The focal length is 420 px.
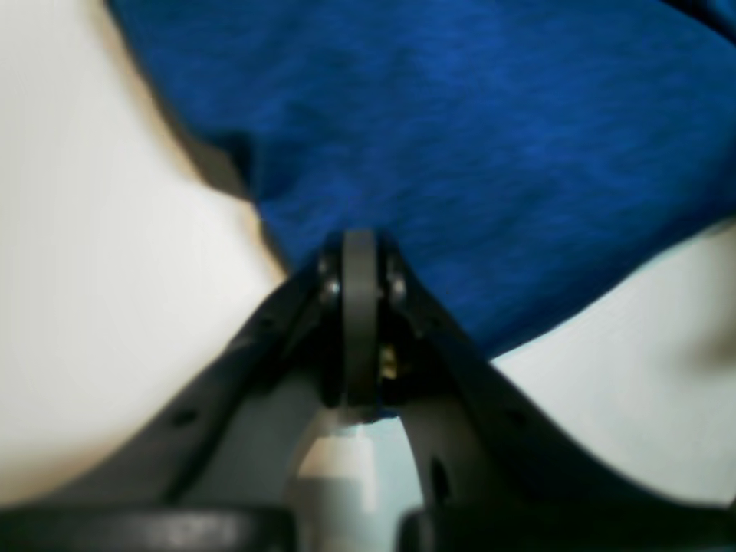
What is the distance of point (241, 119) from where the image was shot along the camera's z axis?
133mm

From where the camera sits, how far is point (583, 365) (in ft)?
0.482

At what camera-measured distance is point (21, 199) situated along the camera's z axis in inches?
5.06

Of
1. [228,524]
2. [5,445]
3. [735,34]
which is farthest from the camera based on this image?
[735,34]

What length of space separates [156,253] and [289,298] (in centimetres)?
6.5

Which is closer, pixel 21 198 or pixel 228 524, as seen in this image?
pixel 228 524

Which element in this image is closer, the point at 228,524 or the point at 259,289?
the point at 228,524

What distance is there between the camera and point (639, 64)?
162 millimetres

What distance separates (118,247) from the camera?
0.429ft

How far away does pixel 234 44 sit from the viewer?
5.51 inches

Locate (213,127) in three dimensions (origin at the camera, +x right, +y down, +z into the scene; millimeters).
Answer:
(-49, -47, 131)

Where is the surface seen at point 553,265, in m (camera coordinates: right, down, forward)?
(0.062, -0.003, 0.142)

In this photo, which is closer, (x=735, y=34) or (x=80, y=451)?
(x=80, y=451)

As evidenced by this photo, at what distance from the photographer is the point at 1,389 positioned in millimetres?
120

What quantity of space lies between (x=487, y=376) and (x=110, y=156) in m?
0.135

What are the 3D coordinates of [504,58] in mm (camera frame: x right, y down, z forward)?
(51, -81, 157)

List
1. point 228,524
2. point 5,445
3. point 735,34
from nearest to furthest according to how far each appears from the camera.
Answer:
1. point 228,524
2. point 5,445
3. point 735,34

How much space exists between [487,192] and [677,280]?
0.080m

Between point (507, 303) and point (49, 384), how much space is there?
0.478 ft

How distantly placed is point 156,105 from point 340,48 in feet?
0.216

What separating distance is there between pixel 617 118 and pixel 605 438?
117 millimetres

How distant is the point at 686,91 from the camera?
0.158 metres

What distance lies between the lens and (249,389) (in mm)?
68
